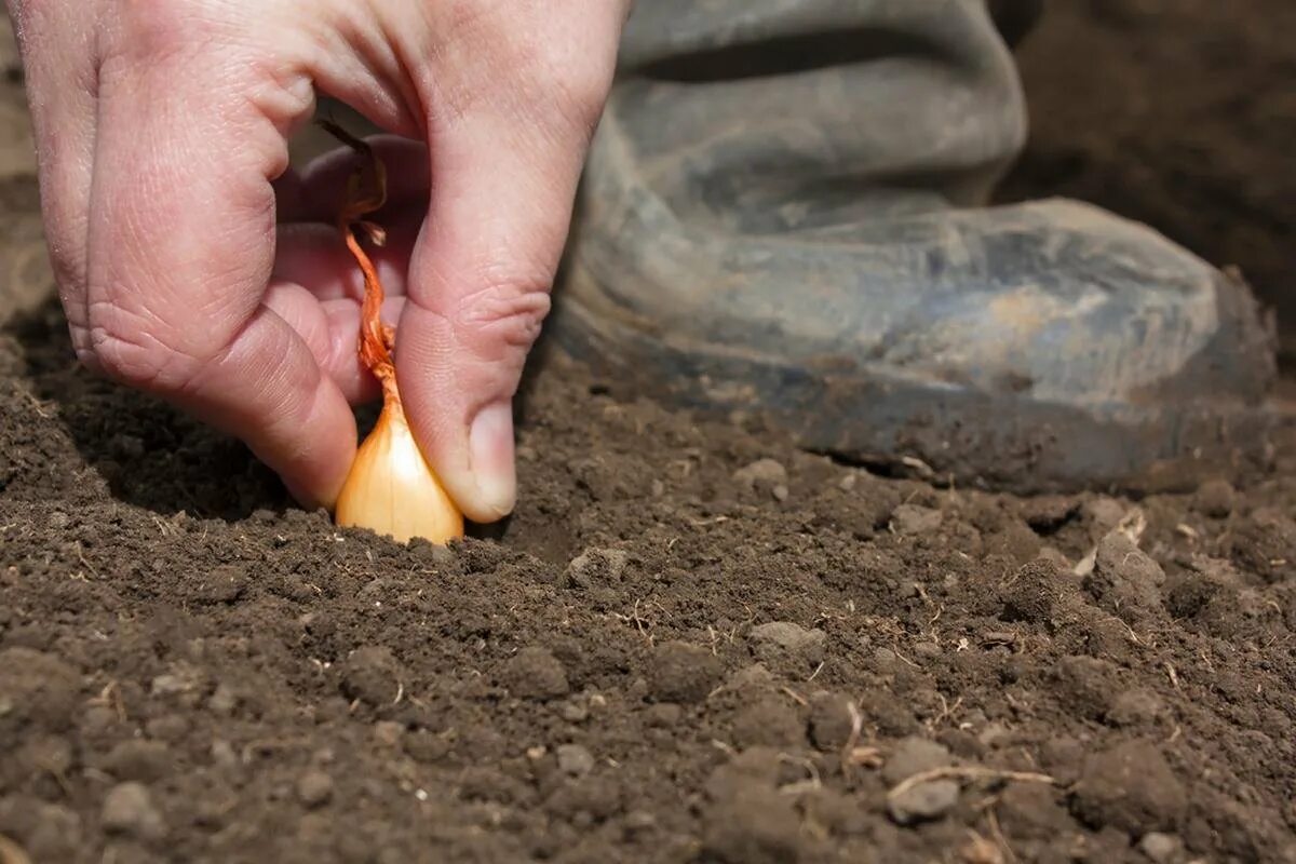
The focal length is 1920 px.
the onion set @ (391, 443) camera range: 34.6cm
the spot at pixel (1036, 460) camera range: 40.1cm
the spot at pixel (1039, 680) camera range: 31.2cm
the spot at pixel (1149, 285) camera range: 41.2cm
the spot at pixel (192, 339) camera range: 31.6cm
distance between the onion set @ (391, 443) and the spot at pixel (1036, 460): 13.9cm
